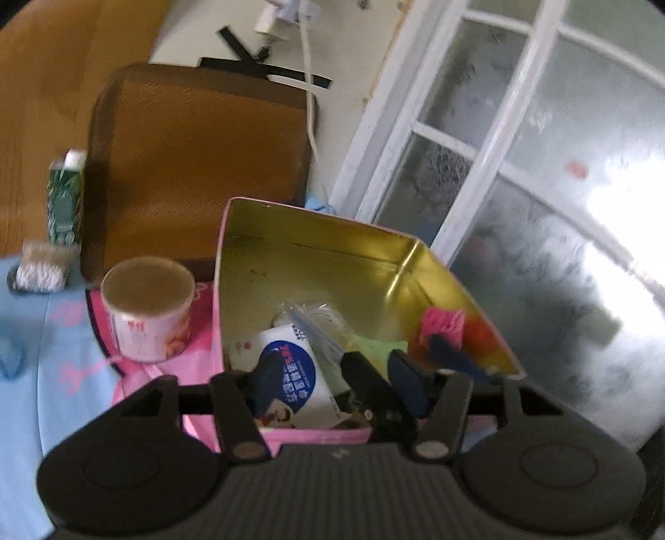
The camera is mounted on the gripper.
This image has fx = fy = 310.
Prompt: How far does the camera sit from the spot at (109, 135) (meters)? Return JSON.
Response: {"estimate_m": 0.272}

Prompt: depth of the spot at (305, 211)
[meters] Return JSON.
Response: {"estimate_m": 0.398}

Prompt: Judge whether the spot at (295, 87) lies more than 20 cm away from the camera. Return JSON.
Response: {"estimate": true}

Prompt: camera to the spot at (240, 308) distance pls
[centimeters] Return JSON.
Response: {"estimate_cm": 30.5}

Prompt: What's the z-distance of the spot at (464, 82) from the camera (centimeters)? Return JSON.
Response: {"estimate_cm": 42.9}

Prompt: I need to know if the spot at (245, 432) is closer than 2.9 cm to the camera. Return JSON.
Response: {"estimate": false}

